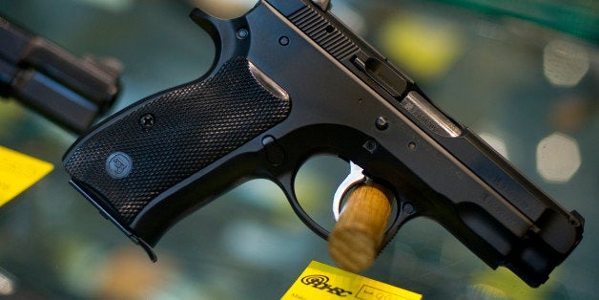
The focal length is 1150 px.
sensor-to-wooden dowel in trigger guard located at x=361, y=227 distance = 45 cm
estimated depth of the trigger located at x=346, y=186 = 51 cm
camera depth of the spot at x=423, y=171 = 49 cm
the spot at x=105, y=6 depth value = 62 cm
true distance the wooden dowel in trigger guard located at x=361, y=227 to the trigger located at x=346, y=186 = 6 cm
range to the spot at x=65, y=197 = 55 cm
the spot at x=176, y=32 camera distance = 61 cm
